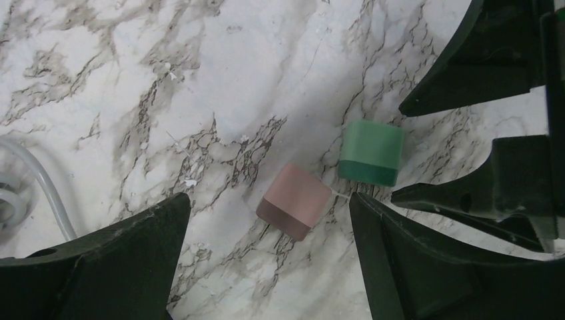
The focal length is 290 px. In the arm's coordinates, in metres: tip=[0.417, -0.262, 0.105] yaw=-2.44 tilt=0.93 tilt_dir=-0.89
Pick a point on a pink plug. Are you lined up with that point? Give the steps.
Pink plug: pixel (294, 211)
Going straight down, the gripper lands at: (271, 194)
Error right in the image ≈ 0.017 m
Error up in the image ≈ -0.012 m
Image right, in the arm's axes = (cos(yaw), sin(yaw)) = (cos(-2.44), sin(-2.44)) = (-0.764, -0.645)
Image up, in the arm's axes = (-sin(yaw), cos(yaw)) = (0.645, -0.764)
Move = error right · image right + error up · image up = 0.017 · (-0.764, -0.645) + (-0.012) · (0.645, -0.764) = (-0.021, -0.002) m
Goal = tip + move = (0.417, -0.262) + (-0.021, -0.002) = (0.396, -0.264) m
Length of the move = √((-0.021)² + (-0.002)²) = 0.021 m
Lined up (within 0.02 m)? 0.021 ≥ 0.02, so no
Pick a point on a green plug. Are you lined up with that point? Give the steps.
Green plug: pixel (371, 152)
Going straight down, the gripper lands at: (271, 194)
Error right in the image ≈ 0.073 m
Error up in the image ≈ 0.031 m
Image right, in the arm's axes = (cos(yaw), sin(yaw)) = (cos(-2.44), sin(-2.44)) = (-0.764, -0.645)
Image up, in the arm's axes = (-sin(yaw), cos(yaw)) = (0.645, -0.764)
Move = error right · image right + error up · image up = 0.073 · (-0.764, -0.645) + 0.031 · (0.645, -0.764) = (-0.036, -0.071) m
Goal = tip + move = (0.417, -0.262) + (-0.036, -0.071) = (0.381, -0.333) m
Length of the move = √((-0.036)² + (-0.071)²) = 0.080 m
Lined up (within 0.02 m)? 0.080 ≥ 0.02, so no
